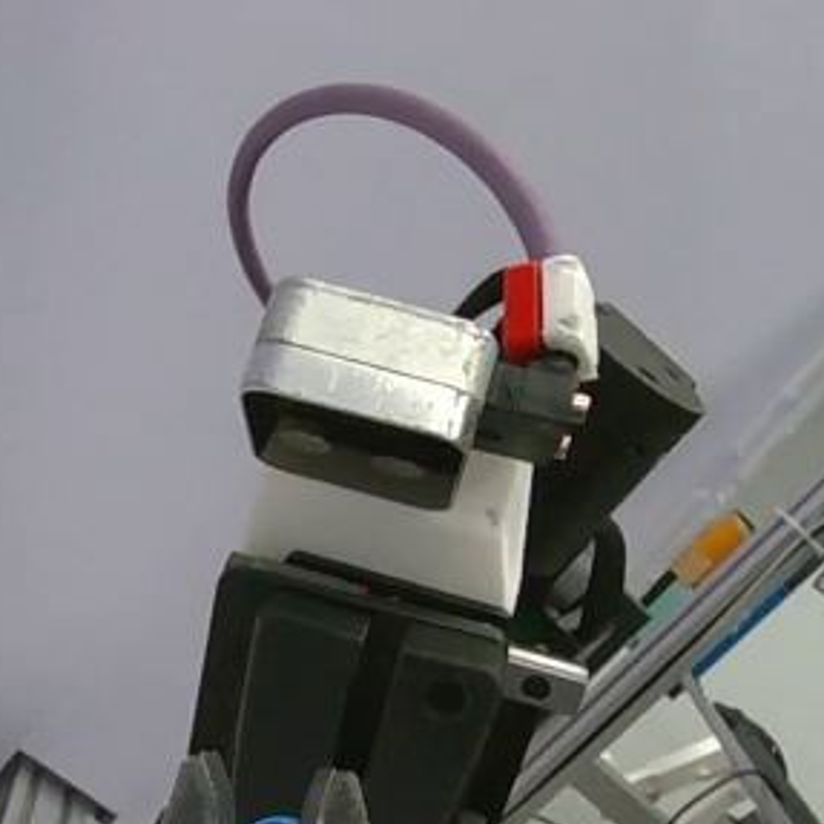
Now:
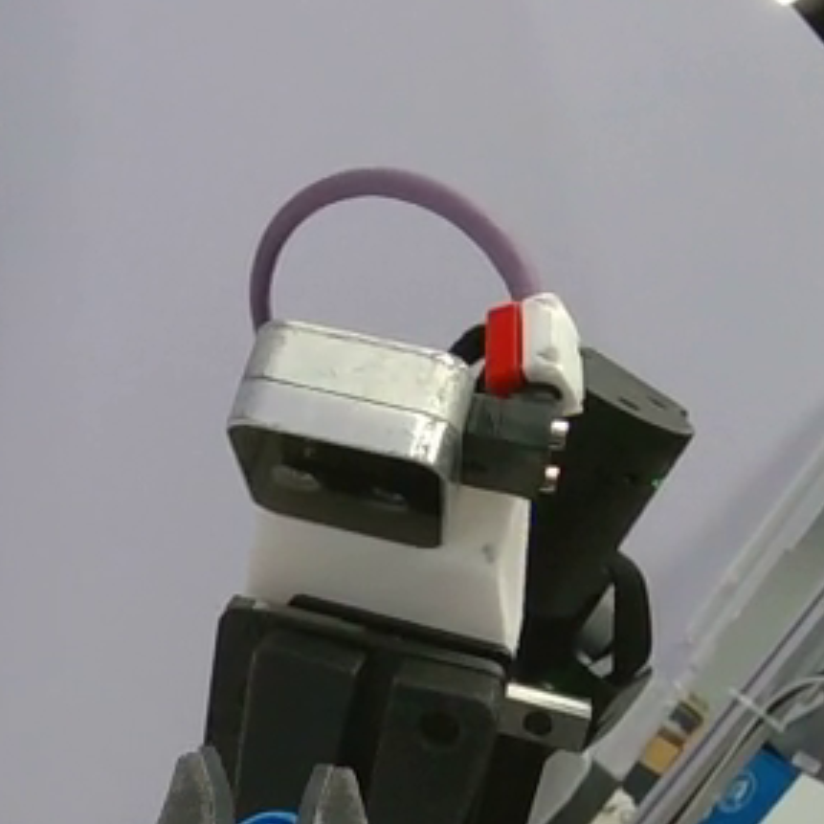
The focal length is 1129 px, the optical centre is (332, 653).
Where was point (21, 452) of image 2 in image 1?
[75, 186]
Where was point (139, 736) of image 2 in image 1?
[177, 500]
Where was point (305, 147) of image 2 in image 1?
out of view
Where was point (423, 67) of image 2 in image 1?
out of view
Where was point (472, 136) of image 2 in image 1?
out of view
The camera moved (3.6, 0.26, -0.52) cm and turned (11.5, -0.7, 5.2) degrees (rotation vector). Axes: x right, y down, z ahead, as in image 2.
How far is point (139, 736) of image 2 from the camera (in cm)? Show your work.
In image 1: (177, 500)
Lens distortion: small
Corrected for the turn = (177, 500) rotated by (-11.5, 0.7, -5.2) degrees = (189, 741)
Shift in x = 189 - 139 = 50 px
Pixels from centre = 189 - 332 = -143 px
Depth = (focal length * move right - pixels from centre * move ahead) / shift = (1129 * 3.6 - (-143) * (-0.52)) / 50 = (4064.4 - 74.36) / 50 = 3990.04 / 50 = 79.8 cm
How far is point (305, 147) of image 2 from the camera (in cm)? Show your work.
In image 1: out of view, so can't triangulate
Depth by eye ~ 73.6 cm
